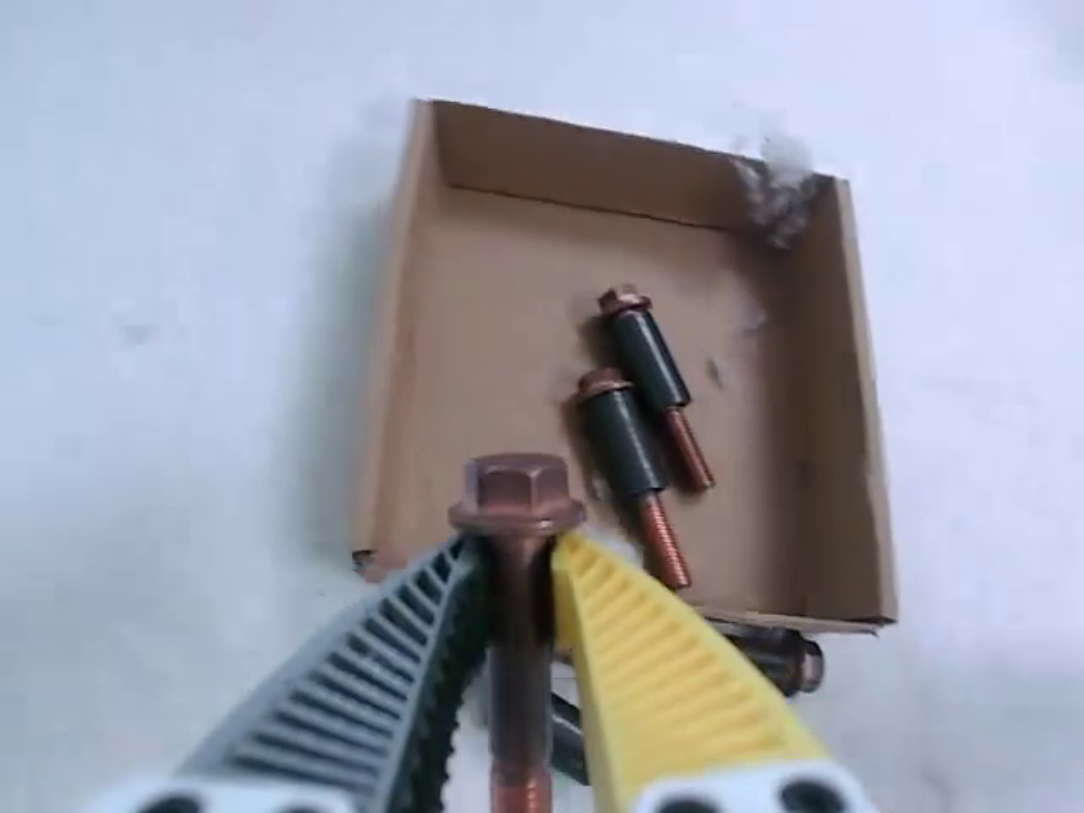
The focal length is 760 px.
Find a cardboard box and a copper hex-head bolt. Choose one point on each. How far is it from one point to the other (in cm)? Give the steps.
Cardboard box: pixel (525, 215), depth ≈ 30.2 cm
Copper hex-head bolt: pixel (649, 365), depth ≈ 27.7 cm
Difference across the image ≈ 7.6 cm
Depth difference = 30.2 - 27.7 = 2.5 cm
Straight-line distance = √(difference across the image² + depth difference²) = √(7.6² + 2.5²) = 8.0 cm
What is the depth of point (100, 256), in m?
0.271
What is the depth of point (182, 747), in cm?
22.7
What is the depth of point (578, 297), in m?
0.295
